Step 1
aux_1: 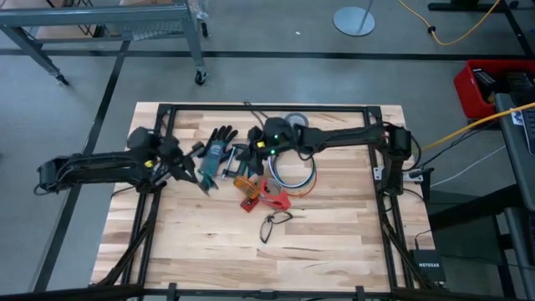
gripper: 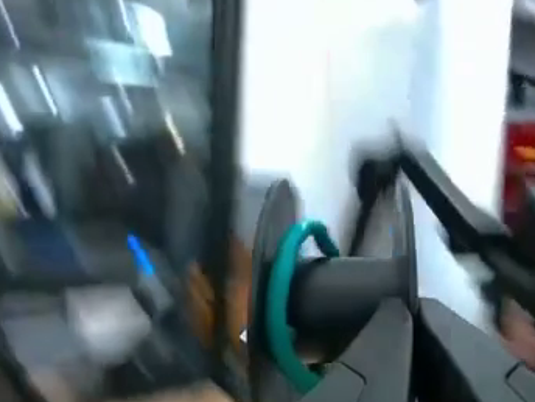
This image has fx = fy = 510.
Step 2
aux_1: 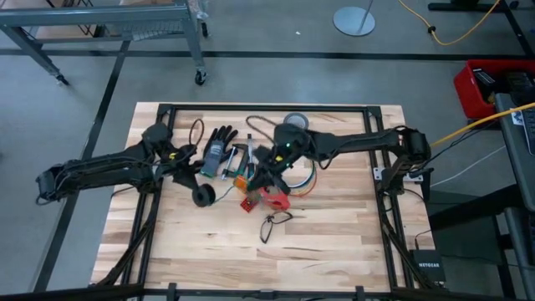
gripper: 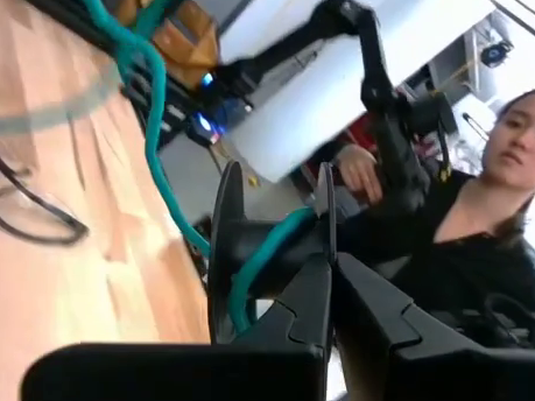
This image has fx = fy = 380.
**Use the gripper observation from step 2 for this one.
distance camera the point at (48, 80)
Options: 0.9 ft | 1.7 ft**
1.7 ft

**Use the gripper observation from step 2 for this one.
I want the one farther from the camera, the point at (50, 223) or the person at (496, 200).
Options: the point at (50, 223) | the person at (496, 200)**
the person at (496, 200)

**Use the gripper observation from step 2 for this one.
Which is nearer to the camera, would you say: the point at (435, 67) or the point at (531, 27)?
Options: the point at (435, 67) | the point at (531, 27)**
the point at (531, 27)

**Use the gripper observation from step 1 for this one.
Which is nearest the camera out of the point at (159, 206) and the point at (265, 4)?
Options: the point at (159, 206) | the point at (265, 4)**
the point at (159, 206)

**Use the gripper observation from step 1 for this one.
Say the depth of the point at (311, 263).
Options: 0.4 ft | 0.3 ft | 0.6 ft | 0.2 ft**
0.4 ft

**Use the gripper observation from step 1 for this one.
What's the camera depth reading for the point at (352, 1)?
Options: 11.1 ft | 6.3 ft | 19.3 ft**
11.1 ft

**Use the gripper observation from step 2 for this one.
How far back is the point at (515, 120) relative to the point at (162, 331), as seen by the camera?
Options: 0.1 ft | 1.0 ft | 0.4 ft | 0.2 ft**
1.0 ft

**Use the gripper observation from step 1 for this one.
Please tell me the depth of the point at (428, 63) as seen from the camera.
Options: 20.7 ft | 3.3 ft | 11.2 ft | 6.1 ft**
11.2 ft

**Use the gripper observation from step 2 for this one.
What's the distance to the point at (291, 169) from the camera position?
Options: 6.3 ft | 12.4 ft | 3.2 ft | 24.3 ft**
12.4 ft

